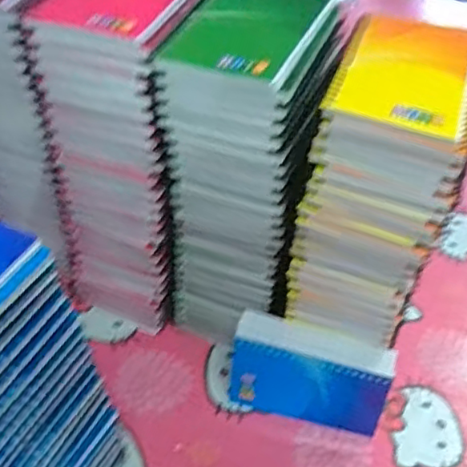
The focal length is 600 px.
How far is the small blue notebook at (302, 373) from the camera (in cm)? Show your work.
Edge pixels: (231, 354), (387, 395)
Physical size ≈ 13.6 cm
Size in the image = sqrt((387 - 231)^2 + (395 - 354)^2) = 161 px
Distance = focal length * physical size / size in the image = 600 * 13.6 / 161 = 50.7 cm
